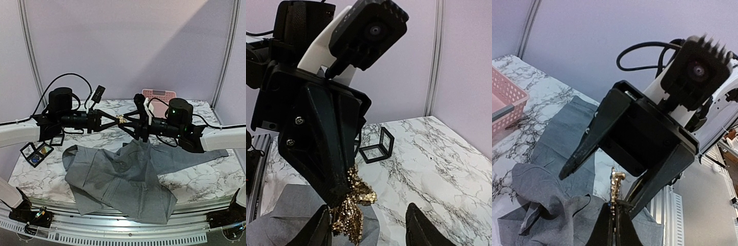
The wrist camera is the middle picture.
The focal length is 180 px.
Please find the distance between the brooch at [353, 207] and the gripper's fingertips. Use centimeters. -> approx. 2.0 cm
